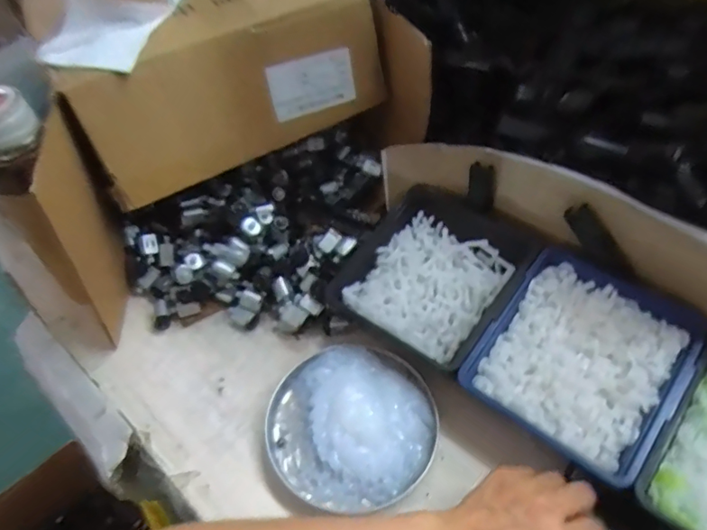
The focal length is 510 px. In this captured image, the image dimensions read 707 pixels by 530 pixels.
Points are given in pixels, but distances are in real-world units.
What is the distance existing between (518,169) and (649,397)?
223 millimetres

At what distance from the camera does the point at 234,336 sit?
51.5cm

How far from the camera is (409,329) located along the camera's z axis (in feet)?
1.549

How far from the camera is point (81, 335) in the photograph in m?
0.529

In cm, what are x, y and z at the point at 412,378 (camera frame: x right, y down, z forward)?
(5.5, 10.5, 47.1)

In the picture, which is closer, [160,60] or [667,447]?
[667,447]

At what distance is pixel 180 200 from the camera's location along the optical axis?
1.796ft

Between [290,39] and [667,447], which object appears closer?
[667,447]

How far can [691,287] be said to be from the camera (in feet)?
1.315

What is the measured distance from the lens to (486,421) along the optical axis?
460mm

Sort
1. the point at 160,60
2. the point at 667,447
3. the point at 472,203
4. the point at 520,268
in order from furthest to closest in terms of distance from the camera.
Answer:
the point at 472,203 → the point at 520,268 → the point at 160,60 → the point at 667,447

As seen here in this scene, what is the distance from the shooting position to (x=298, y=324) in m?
0.501

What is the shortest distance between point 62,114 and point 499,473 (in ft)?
1.395

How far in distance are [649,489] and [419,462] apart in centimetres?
17.0

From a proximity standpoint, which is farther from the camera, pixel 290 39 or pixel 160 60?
pixel 290 39

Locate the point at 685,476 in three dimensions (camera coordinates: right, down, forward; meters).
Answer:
(0.248, 0.158, 0.380)

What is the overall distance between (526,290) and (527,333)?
4.0 cm

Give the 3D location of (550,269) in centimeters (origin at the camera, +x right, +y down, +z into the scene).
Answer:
(18.2, 0.4, 47.0)

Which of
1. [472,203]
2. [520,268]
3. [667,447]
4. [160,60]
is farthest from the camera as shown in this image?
[472,203]

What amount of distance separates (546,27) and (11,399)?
1414 mm

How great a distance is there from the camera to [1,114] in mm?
405

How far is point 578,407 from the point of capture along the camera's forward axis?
41.0cm

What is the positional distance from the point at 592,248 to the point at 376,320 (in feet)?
0.687
